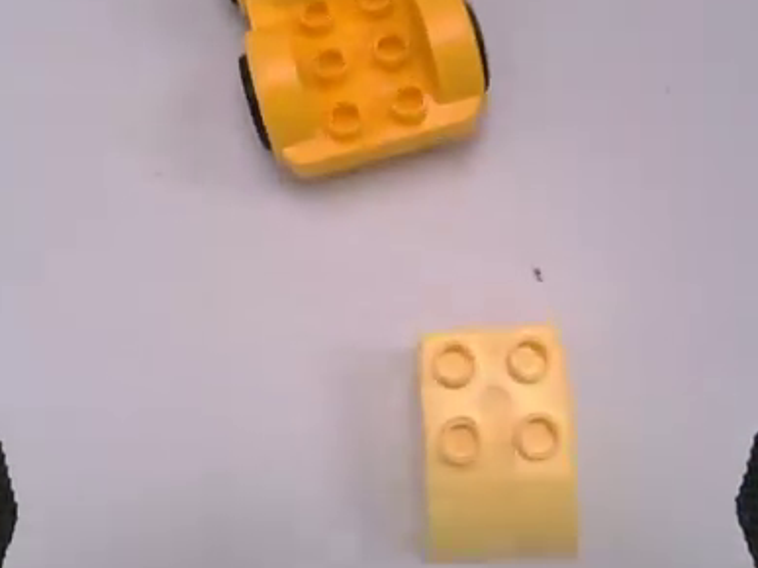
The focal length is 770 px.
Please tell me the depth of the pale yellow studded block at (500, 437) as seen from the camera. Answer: Approx. 6.3 inches
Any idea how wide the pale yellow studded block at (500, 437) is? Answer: Approx. 1.2 inches
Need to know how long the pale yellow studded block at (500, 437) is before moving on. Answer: Approx. 1.9 inches
